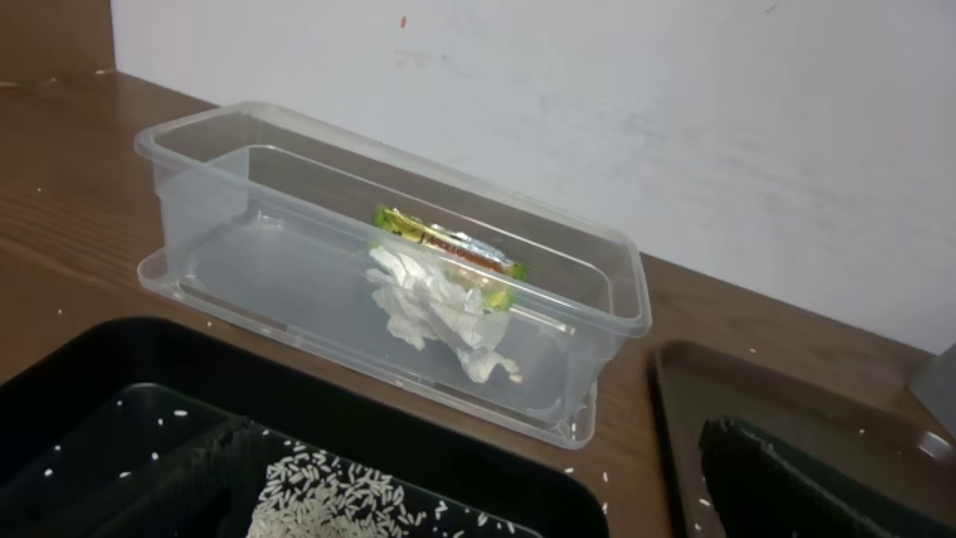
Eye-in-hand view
- the black tray near x=144, y=363 L/R of the jaws: Left.
- fingertip approach distance the black tray near x=144, y=363: 5.5 inches.
